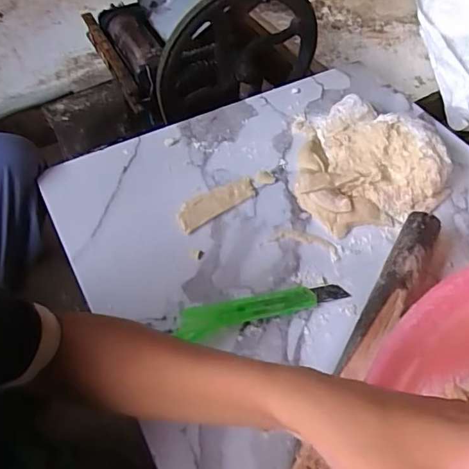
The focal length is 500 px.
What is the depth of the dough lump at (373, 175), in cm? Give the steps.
Edge pixels: (296, 166), (452, 166)
Real span ≈ 17.7 cm
Span in pixels = 452 - 296 = 156 px
Depth = focal length * real span / span in pixels = 500 * 17.7 / 156 = 56.7 cm
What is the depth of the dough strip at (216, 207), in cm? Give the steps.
Edge pixels: (179, 223), (252, 180)
Real span ≈ 9.3 cm
Span in pixels = sqrt((252 - 179)^2 + (223 - 180)^2) = 85 px
Depth = focal length * real span / span in pixels = 500 * 9.3 / 85 = 54.7 cm
